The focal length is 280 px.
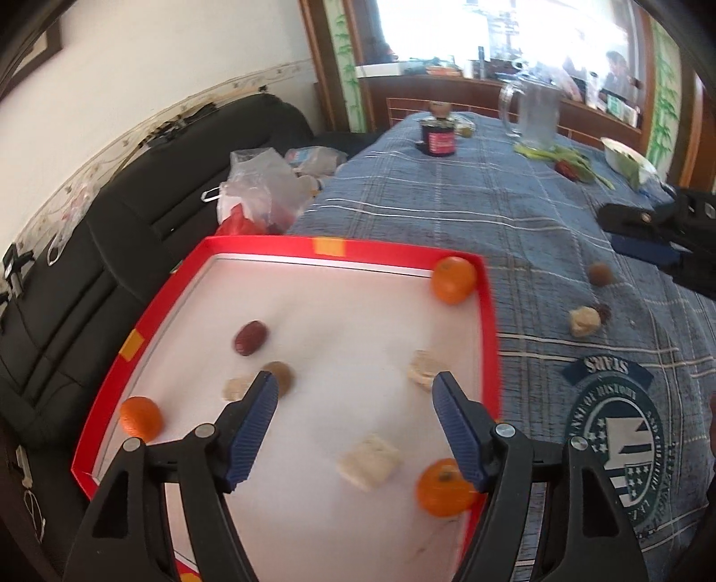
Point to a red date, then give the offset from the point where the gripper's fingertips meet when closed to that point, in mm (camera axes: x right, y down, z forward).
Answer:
[251, 337], offset (-68, -12, 41)

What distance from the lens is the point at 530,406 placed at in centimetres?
13.8

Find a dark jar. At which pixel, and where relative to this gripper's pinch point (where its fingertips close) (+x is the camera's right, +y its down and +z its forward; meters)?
(437, 139), offset (0.126, -0.284, 0.224)

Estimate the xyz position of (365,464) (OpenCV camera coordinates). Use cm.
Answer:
(0.5, 7.2, 11.0)

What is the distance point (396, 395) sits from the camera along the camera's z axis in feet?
0.50

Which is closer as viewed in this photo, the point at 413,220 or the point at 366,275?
the point at 366,275

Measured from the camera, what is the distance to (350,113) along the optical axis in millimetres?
1230

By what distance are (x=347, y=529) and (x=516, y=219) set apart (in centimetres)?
31.0

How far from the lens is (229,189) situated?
61.3cm

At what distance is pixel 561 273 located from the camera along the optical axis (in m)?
0.20

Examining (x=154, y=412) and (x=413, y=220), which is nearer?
(x=154, y=412)

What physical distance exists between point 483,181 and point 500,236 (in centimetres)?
12.1

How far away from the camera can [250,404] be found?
8.5 centimetres

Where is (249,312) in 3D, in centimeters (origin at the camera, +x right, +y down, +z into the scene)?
(-8.3, 0.7, 20.4)

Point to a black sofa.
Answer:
(90,250)

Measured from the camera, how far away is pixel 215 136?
789mm

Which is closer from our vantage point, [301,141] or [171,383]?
[171,383]

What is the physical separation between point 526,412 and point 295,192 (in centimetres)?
71.8

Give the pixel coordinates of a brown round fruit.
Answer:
[601,273]

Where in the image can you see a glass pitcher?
(533,116)

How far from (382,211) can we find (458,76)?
3.007 ft

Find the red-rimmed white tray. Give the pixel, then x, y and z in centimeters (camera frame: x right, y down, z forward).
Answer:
[489,313], at (8.4, 0.6, 15.9)

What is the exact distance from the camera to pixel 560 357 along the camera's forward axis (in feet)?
0.50
